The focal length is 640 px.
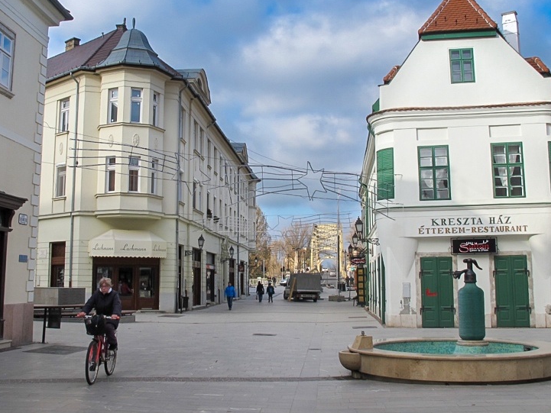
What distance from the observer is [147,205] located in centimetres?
2983

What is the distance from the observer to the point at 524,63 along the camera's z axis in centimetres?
2206

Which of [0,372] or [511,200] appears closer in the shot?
[0,372]

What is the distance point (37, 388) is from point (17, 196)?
6909 millimetres

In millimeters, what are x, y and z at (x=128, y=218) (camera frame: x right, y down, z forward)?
(-6973, 583, 30234)

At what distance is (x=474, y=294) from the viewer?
11.6 m

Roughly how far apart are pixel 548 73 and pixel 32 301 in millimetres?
18842

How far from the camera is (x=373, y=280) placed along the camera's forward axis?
30449 mm

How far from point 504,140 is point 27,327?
1605cm

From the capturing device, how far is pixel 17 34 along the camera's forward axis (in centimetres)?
1570

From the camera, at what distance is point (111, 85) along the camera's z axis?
3023 cm

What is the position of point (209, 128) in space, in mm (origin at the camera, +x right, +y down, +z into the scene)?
(-4165, -4935, 40394)

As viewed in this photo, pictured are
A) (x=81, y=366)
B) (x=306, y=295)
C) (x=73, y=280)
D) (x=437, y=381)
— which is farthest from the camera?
(x=306, y=295)

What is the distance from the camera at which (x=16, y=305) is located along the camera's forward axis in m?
15.6

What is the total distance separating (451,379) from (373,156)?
17351mm

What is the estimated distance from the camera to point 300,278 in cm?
5150

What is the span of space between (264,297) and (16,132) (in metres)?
47.5

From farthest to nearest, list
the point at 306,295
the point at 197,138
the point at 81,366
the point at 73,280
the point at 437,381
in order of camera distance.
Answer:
the point at 306,295, the point at 197,138, the point at 73,280, the point at 81,366, the point at 437,381

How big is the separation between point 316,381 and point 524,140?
14091mm

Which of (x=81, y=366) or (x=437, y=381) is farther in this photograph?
(x=81, y=366)

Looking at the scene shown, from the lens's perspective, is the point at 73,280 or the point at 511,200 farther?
the point at 73,280

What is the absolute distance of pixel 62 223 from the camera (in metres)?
30.6

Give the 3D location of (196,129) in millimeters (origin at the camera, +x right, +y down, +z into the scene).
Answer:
(-4575, -4439, 36662)
